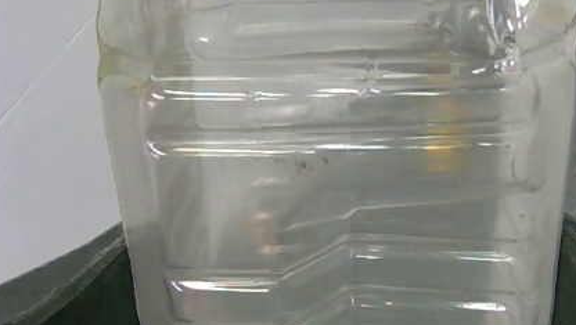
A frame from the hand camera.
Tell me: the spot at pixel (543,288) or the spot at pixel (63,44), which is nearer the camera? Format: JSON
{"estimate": "spot at pixel (543,288)"}
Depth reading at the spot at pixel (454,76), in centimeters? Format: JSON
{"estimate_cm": 8.3}
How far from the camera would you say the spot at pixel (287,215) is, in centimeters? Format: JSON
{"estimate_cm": 9.2}
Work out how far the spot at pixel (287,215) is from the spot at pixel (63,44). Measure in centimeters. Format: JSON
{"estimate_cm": 52.9}
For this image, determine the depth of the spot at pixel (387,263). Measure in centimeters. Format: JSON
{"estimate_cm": 9.4}
